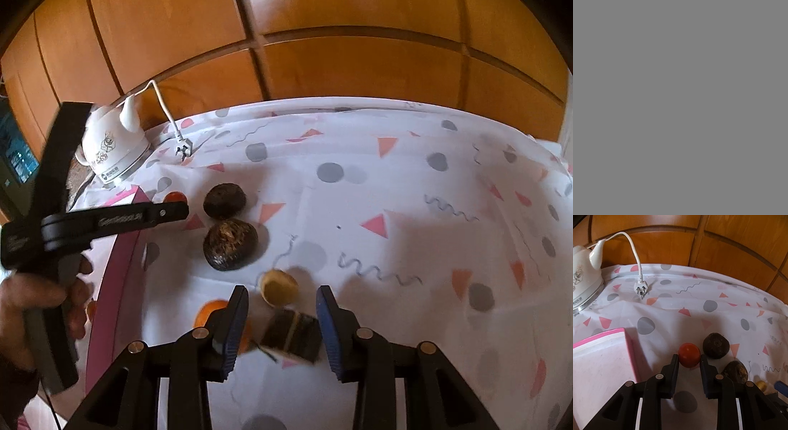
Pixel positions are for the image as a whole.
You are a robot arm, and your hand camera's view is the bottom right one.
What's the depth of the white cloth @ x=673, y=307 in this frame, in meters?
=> 0.195 m.
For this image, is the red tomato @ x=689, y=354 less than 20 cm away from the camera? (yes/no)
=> Yes.
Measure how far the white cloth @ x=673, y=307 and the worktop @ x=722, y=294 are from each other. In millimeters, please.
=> 155 mm.
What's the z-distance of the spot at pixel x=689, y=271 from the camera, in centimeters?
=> 27.6 cm.
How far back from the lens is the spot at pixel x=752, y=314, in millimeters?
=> 228 mm.
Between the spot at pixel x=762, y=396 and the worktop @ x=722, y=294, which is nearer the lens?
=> The spot at pixel x=762, y=396.
